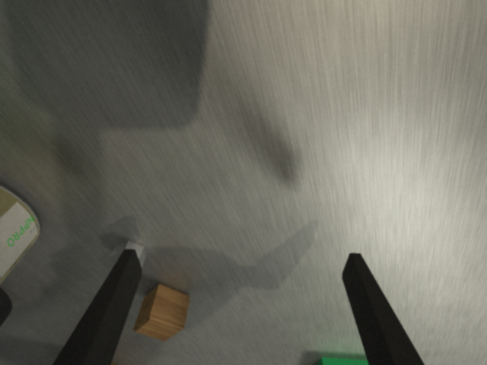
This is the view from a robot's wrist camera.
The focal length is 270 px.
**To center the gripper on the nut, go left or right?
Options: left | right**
left

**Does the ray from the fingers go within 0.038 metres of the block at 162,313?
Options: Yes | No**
No

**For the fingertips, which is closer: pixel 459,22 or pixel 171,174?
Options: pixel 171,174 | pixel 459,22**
pixel 171,174

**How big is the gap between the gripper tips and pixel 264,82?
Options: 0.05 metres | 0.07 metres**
0.07 metres

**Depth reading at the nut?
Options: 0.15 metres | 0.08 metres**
0.15 metres

